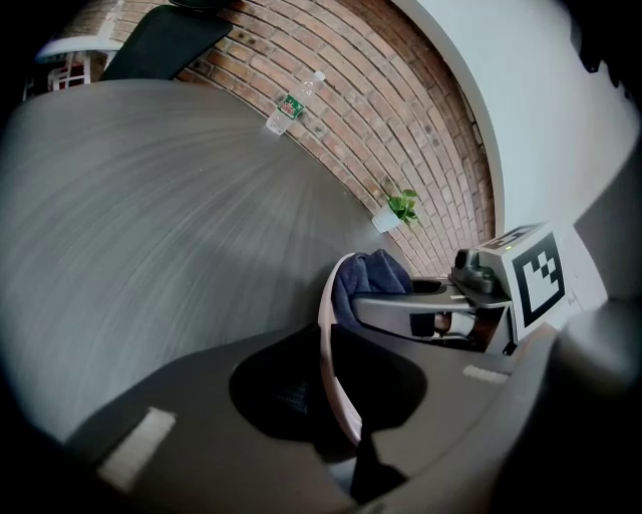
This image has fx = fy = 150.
Not the pixel distance, the real one: how far is the cloth at 373,280 from pixel 202,328? Don't guess: give "n/a" if it isn't shown. -> Estimated: 0.139m.
